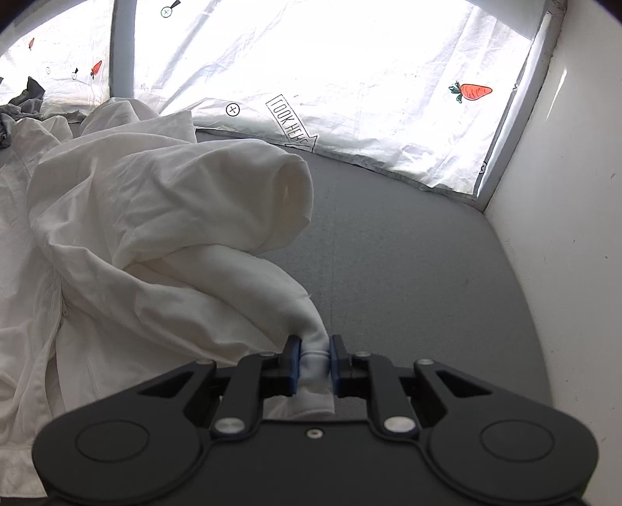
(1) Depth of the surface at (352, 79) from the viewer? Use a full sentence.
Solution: The distance from the camera to the surface at (352, 79) is 41.6 centimetres.
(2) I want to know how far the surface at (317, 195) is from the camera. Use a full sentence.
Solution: Relative to the camera, the surface at (317, 195) sits at a depth of 38.8 centimetres.
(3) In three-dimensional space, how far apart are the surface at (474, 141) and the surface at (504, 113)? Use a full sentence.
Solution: From the surface at (474, 141) to the surface at (504, 113) it is 8.0 centimetres.
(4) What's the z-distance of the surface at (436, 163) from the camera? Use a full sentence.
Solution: The camera's distance to the surface at (436, 163) comes out to 46.5 centimetres.
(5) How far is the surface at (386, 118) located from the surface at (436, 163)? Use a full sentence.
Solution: A string stretched from the surface at (386, 118) to the surface at (436, 163) would measure 11.9 centimetres.
